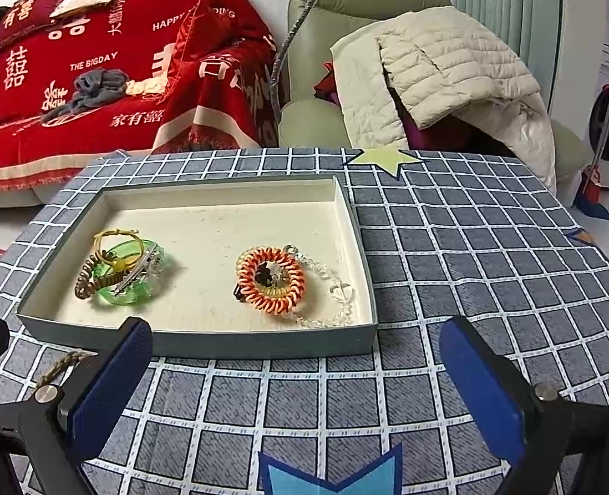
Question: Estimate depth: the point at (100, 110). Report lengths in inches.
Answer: 41.4 inches.

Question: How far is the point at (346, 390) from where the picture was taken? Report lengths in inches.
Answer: 8.5 inches.

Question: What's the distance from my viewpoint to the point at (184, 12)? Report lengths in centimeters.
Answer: 124.7 centimeters.

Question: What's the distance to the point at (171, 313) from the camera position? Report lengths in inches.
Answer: 10.3 inches.

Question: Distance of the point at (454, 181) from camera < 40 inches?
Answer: Yes.

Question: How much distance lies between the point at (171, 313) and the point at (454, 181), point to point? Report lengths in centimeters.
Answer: 39.0 centimeters.

